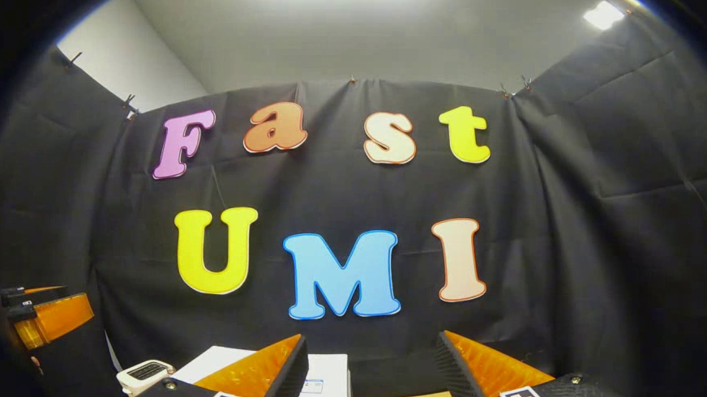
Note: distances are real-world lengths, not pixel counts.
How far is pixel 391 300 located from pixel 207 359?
0.58m

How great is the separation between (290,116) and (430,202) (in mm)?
592

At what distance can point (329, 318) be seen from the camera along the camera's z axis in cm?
70.1

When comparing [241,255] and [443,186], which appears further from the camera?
[443,186]

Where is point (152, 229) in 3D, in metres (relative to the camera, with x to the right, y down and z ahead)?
(-0.727, 0.095, 0.716)

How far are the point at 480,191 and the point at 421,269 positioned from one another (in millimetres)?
379

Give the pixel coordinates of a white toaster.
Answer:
(145, 373)

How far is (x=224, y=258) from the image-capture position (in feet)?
2.33

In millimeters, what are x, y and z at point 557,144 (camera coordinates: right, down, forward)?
(736, -257, 716)

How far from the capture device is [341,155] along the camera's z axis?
33.20 inches

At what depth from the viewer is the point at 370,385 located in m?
0.63

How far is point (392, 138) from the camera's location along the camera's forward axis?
877 millimetres

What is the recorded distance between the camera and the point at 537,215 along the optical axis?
769 mm

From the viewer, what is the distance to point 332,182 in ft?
2.67

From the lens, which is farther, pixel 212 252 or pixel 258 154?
pixel 258 154

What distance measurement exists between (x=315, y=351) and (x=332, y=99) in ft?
3.24

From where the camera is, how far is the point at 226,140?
2.742ft
